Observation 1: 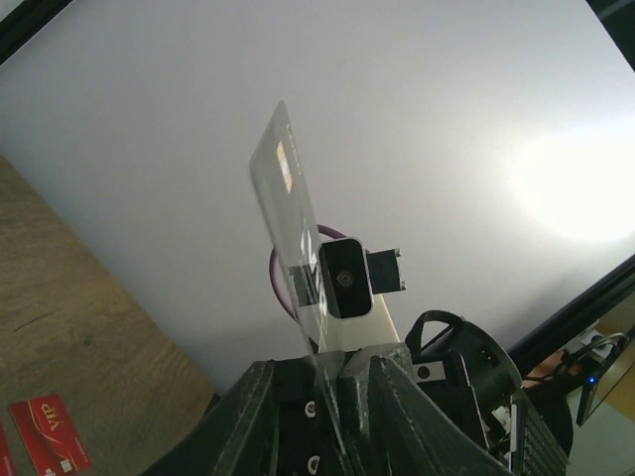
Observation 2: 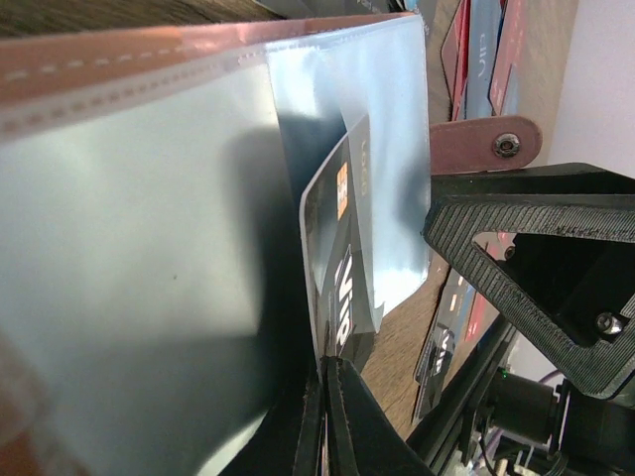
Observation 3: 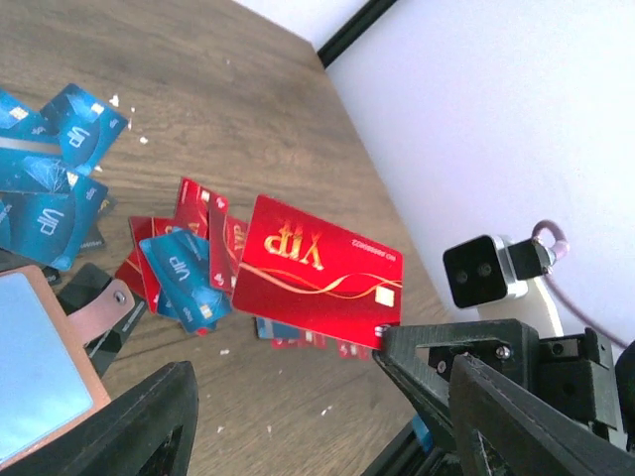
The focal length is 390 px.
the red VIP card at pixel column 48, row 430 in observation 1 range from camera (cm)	37.8
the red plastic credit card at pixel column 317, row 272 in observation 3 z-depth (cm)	17.2
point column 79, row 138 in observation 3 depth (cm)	31.9
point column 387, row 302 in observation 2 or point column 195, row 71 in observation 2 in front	point column 195, row 71 in observation 2
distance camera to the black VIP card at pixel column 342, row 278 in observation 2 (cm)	10.0
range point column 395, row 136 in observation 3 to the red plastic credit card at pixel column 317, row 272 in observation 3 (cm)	67.7
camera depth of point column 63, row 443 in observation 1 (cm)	38.3
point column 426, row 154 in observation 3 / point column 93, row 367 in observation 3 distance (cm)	66.6
